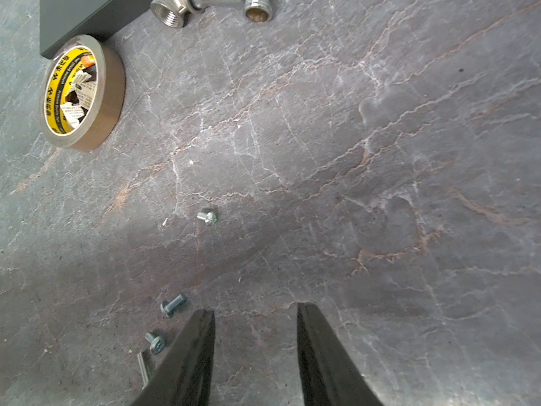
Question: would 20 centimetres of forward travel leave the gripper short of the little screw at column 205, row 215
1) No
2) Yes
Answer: 1)

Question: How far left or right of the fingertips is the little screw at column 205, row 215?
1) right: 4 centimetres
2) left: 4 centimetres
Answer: 2)

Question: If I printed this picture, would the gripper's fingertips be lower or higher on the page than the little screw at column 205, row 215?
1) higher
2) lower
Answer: 2)

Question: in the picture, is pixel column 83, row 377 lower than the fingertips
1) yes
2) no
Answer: 1)

